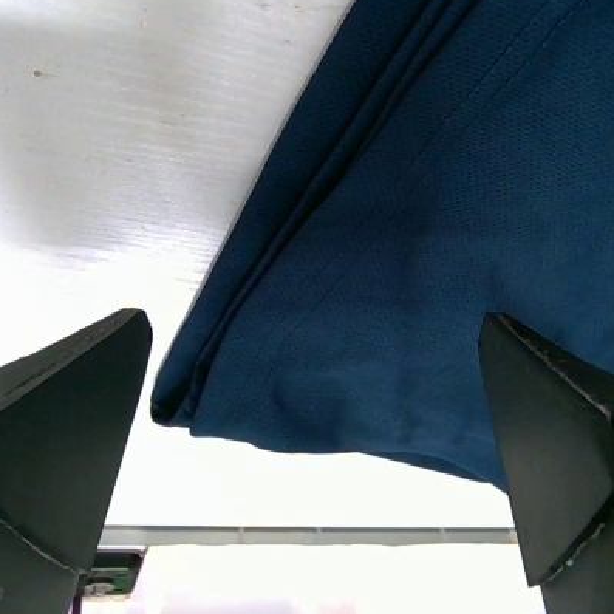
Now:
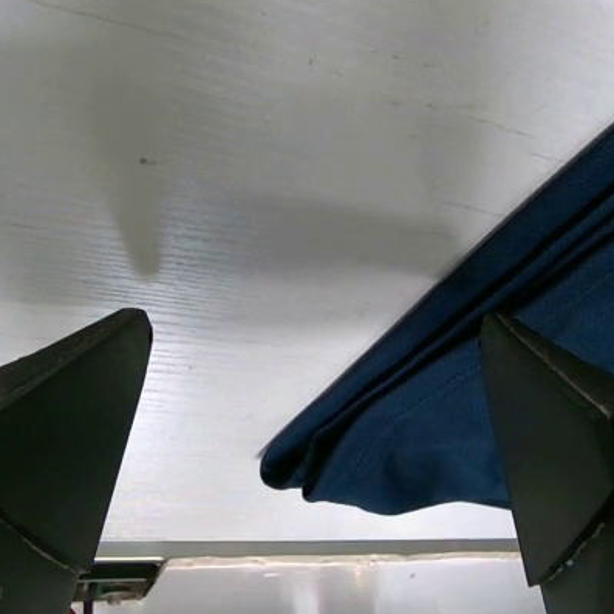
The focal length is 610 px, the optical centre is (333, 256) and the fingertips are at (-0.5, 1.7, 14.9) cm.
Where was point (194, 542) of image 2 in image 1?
[168, 527]
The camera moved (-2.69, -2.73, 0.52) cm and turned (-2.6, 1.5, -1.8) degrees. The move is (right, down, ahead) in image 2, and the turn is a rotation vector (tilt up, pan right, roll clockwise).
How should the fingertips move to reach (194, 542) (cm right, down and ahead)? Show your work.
Same point in image 1: (168, 527)
Lens distortion: small
Without the rotation = (168, 527) rotated by (2.6, -1.5, 1.8) degrees = (146, 491)
Disparity in y = 491 − 542 = -51 px
Pixels from centre = 491 − 256 = 235 px
Depth = (focal length × move down − pixels from centre × move ahead) / disparity = (610 × (-2.73) − 235 × 0.52) / (-51) = (-1665.3 − 122.2) / (-51) = -1787.5 / (-51) = 35.0 cm
Right of the camera ≈ -8.1 cm
Down from the camera ≈ 16.6 cm
Offset = (right, down, depth) − fingertips = (-8.1, 16.6, 35.0) − (-0.5, 1.7, 14.9) = (-7.6, 14.9, 20.1) cm
Between the fingers? no
